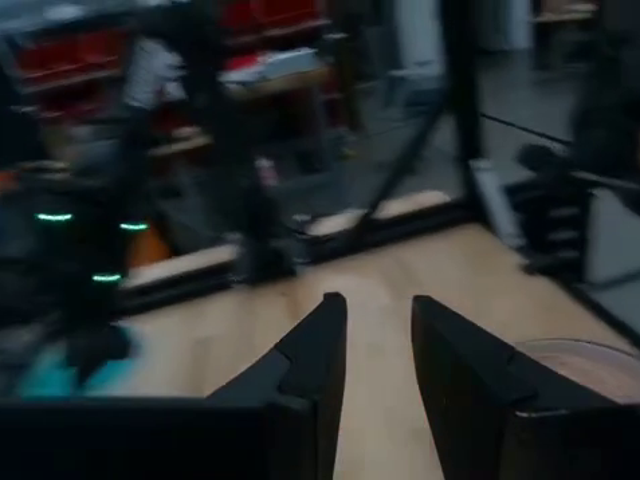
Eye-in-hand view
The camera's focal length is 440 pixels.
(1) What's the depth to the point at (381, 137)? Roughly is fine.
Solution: 3.91 m
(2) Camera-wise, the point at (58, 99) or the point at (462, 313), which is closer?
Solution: The point at (462, 313)
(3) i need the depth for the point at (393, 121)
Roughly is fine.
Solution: 3.84 m
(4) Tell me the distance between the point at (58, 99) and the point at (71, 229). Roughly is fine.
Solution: 3.85 m
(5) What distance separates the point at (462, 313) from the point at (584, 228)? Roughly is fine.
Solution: 0.37 m
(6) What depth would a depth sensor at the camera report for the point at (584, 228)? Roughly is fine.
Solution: 0.74 m
